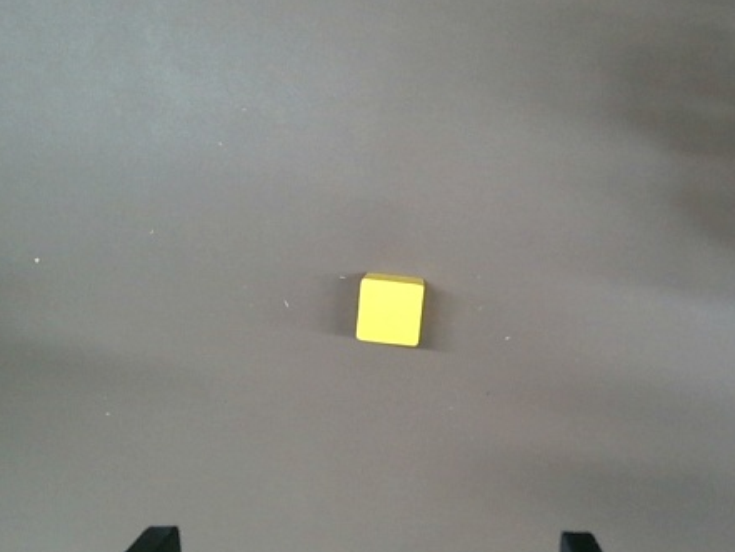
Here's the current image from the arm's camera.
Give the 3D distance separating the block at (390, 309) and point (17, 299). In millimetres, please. 336 mm
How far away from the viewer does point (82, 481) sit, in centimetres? 60.6 cm
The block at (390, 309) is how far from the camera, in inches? 20.0 in
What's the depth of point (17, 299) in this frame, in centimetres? 59.0 cm
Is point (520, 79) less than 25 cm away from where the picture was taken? no
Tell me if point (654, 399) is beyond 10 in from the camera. yes
